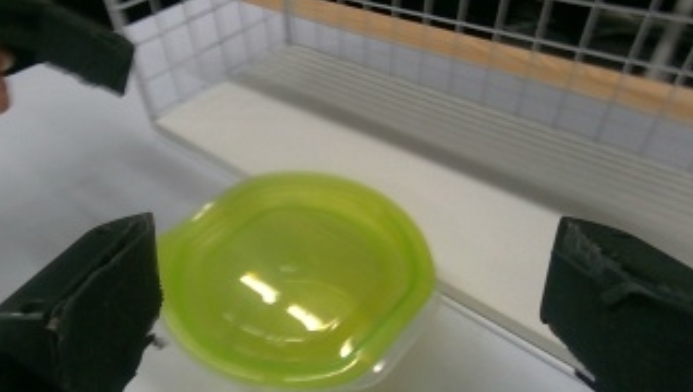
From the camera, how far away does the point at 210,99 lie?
1.205 ft

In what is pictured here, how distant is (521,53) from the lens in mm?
477

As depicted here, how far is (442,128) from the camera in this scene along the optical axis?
1.086 ft

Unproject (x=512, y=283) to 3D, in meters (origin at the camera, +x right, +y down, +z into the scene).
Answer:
(0.079, 0.042, 0.234)

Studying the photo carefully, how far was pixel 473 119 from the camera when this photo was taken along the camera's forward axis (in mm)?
337

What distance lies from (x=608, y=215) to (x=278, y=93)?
0.238 m

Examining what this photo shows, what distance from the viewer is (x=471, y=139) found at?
1.051 feet

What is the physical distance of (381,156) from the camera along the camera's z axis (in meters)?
0.310

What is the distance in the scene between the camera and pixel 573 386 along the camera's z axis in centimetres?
21.0

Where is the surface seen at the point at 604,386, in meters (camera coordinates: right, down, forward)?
(0.042, 0.031, 0.080)

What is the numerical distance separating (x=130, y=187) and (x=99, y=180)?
0.026 metres

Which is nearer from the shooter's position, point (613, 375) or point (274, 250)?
point (613, 375)

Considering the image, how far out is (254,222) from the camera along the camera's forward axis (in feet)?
0.685

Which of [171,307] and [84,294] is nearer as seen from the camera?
[84,294]

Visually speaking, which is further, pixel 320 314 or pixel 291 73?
pixel 291 73

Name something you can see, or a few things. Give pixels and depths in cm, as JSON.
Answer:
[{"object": "container", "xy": [298, 279], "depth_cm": 19.3}]

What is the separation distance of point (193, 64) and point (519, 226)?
330mm

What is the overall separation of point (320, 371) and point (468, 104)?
0.255m
